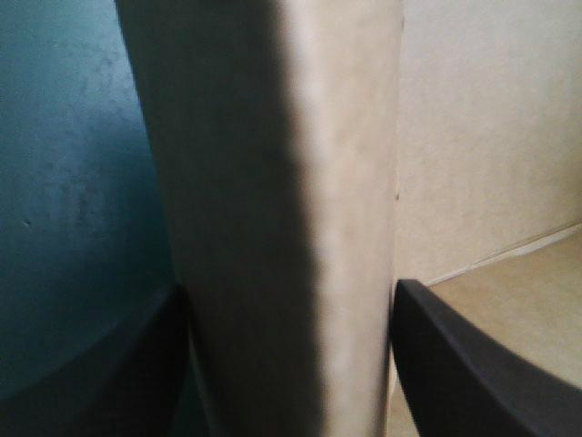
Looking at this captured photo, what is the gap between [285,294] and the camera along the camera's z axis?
0.285ft

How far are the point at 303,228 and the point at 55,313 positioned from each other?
195 millimetres

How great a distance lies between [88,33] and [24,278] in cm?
13.4

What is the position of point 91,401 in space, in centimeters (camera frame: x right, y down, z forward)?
(-2.9, 3.0, 6.7)

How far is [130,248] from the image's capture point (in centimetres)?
24.3

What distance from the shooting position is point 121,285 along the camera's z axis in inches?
9.42

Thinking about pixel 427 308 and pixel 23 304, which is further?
pixel 23 304

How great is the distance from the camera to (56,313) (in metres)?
0.226

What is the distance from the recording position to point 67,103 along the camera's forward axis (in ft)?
0.788

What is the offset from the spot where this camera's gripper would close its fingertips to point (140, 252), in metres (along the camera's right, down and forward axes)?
(-0.081, -0.001, 0.125)

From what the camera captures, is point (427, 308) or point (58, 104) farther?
point (58, 104)

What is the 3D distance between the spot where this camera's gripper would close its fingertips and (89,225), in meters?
0.158

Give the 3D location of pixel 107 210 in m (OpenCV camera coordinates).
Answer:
(-0.096, 0.008, 0.241)

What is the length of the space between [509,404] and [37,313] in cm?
22.3

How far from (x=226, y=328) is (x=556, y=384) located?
65 millimetres

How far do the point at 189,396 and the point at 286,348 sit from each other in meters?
0.178

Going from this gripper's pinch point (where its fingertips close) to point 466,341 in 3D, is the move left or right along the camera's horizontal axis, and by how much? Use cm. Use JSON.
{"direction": "right", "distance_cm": 3.2}

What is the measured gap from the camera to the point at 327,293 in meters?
0.086

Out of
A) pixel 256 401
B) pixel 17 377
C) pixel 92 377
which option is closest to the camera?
pixel 92 377

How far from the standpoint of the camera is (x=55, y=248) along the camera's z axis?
0.230m

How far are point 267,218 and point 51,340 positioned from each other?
19.3 cm

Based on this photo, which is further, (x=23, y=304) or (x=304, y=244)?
(x=23, y=304)

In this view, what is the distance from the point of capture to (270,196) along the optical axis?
0.263 ft

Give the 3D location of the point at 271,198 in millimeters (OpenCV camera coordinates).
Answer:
(-3, 1, 80)

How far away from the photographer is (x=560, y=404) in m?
0.065

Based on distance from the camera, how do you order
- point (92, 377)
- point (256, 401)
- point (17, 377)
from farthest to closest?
point (17, 377)
point (256, 401)
point (92, 377)

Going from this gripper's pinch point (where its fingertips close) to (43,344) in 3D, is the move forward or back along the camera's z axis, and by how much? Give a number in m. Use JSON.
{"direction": "forward", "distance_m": 0.103}
